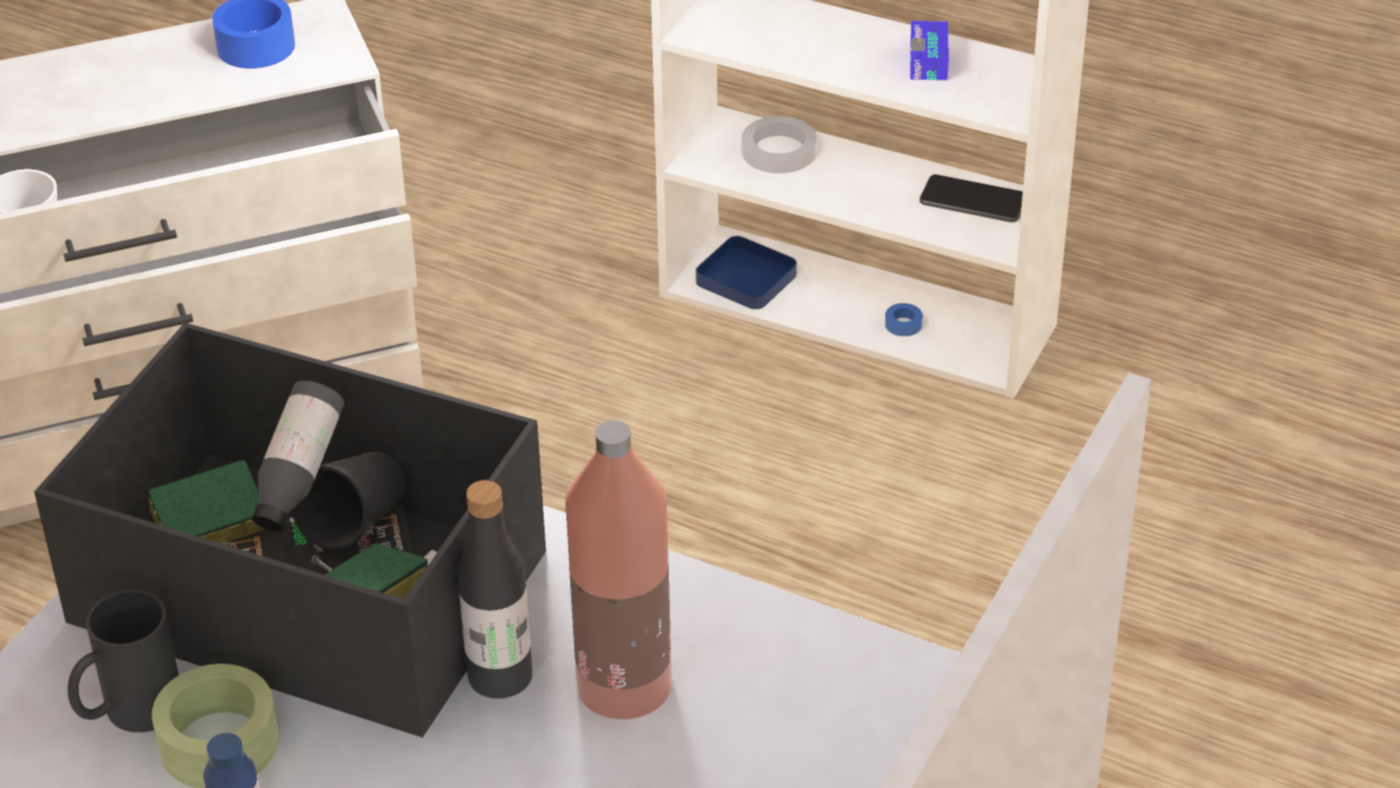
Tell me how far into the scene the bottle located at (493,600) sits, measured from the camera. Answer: 2.34 m.
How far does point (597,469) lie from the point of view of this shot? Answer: 2.24 m.
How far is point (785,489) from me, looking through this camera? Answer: 3.65 m.
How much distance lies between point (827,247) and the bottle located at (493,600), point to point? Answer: 1.80 m.
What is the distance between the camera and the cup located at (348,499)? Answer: 2.56 m.
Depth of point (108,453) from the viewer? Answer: 2.49 m.
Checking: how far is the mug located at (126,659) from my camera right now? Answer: 2.33 m.
